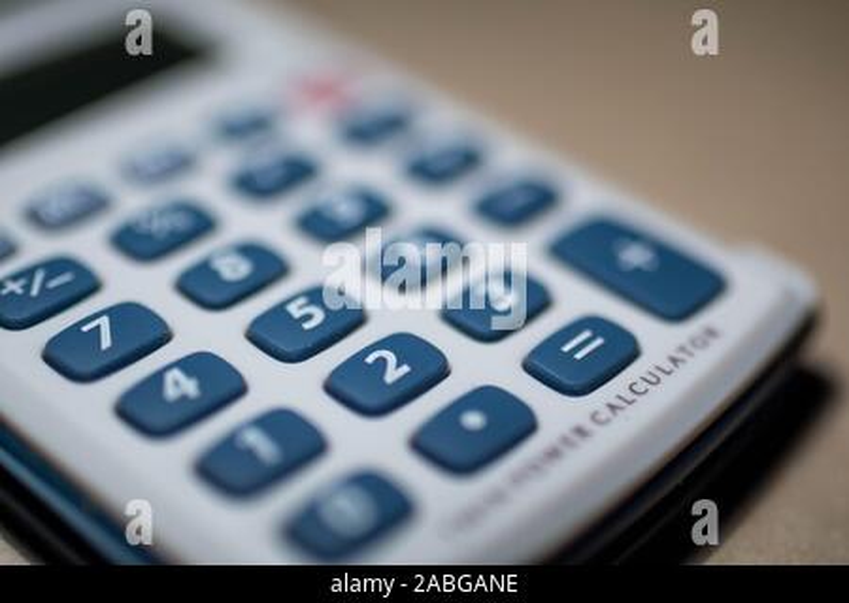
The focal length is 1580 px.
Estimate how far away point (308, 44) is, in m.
0.190
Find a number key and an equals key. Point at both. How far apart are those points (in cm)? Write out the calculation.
Number key: at (106, 342), depth ~ 13.9 cm
Equals key: at (582, 357), depth ~ 14.0 cm
Difference across the image ~ 4.2 cm
Depth difference = 14.0 - 13.9 = 0.1 cm
Straight-line distance = sqrt(difference across the image**2 + depth difference**2) = sqrt(4.2**2 + 0.1**2) = 4.2 cm
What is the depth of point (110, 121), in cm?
17.1
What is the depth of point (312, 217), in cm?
15.7
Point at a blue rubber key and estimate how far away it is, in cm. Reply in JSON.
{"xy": [640, 268], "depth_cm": 15.1}
